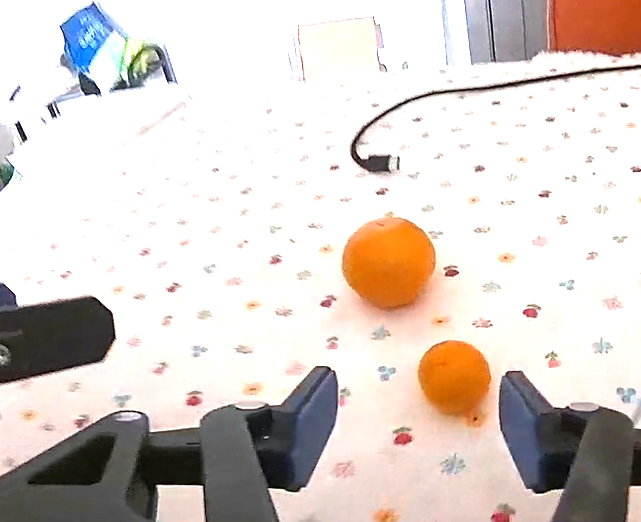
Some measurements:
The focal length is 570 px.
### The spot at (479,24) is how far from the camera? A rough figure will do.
About 1499 mm.

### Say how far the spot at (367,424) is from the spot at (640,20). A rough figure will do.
About 531 mm.

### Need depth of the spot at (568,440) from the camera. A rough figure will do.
About 89 mm.

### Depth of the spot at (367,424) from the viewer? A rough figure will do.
About 199 mm.

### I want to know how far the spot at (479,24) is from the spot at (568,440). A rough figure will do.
About 1630 mm.

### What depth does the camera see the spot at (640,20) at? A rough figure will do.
About 492 mm.

